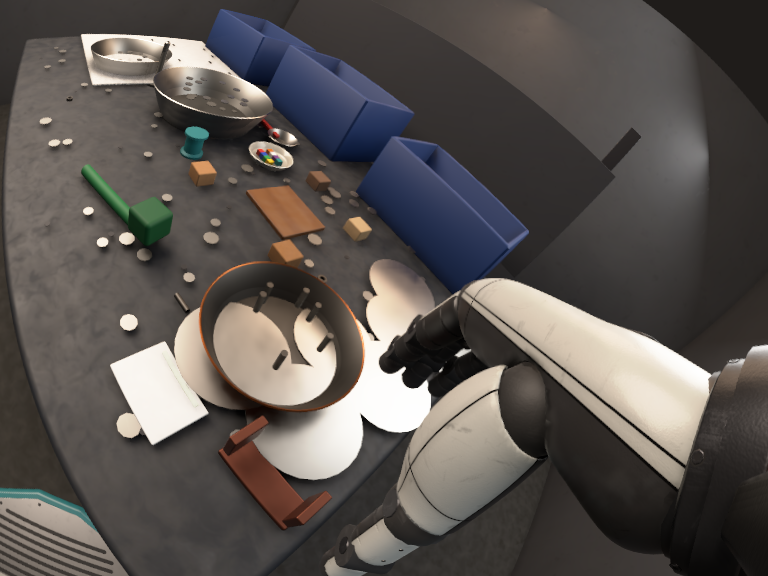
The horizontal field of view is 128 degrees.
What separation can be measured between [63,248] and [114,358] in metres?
0.22

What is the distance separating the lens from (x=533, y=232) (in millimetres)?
1177

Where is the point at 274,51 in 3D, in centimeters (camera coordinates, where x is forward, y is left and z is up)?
(111.0, 44.2, 95.5)

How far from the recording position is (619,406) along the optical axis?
0.210 ft

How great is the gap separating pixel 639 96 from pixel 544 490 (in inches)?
89.71

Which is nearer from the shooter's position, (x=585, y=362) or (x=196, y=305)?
(x=585, y=362)

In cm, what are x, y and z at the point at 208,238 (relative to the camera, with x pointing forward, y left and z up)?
(56.8, 32.1, 9.1)

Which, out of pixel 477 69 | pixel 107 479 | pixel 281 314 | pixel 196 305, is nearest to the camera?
pixel 107 479

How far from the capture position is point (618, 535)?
2.19 inches

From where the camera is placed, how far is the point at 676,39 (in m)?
1.02

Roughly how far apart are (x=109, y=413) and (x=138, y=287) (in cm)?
20.6

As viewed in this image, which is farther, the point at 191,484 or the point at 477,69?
the point at 477,69

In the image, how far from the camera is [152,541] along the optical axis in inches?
9.65

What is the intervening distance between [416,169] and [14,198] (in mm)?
932

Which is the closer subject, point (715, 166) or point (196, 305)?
point (196, 305)

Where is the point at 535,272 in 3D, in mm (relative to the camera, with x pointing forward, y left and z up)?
(1950, -922, 94)

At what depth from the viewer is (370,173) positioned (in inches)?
37.33

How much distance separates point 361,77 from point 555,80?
1.16m

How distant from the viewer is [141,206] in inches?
17.40

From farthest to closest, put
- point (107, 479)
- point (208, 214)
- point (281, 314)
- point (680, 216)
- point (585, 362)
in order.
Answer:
point (680, 216)
point (208, 214)
point (281, 314)
point (107, 479)
point (585, 362)

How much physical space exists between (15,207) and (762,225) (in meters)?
2.85

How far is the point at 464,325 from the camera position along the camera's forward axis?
150 millimetres

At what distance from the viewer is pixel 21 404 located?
0.61 meters
